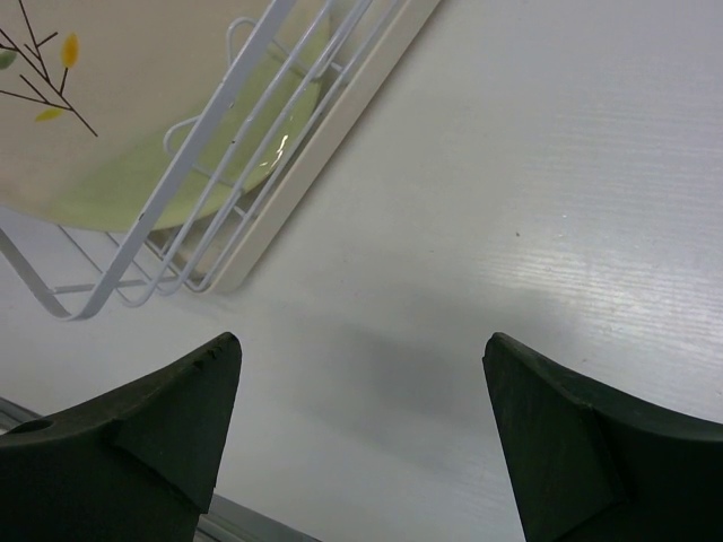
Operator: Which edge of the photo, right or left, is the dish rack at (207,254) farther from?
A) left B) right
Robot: B
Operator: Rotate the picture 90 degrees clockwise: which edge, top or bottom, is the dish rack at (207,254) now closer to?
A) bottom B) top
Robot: B
